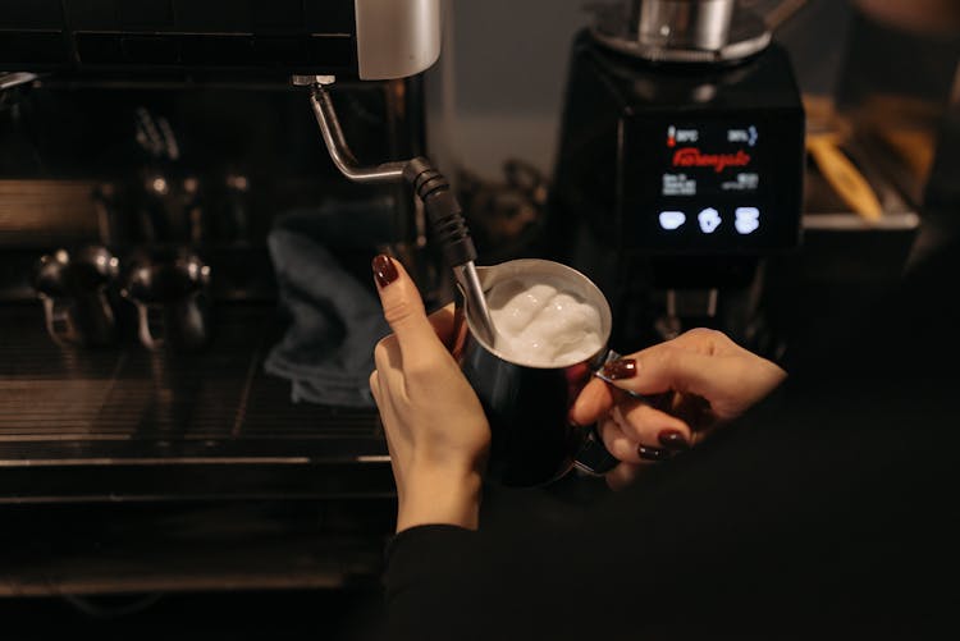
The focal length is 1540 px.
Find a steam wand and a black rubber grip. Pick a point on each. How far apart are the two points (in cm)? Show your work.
Steam wand: pixel (423, 188), depth ≈ 88.2 cm
Black rubber grip: pixel (442, 211), depth ≈ 86.6 cm
Gap in the image plane ≈ 1.8 cm
Depth gap = 88.2 − 86.6 = 1.6 cm
Distance = √(gap in the image plane² + depth gap²) = √(1.8² + 1.6²) = 2.4 cm
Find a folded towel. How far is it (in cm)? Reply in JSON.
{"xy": [323, 319], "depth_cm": 123.0}
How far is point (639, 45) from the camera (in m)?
1.132
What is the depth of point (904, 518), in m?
0.689
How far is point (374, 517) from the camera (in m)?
1.171
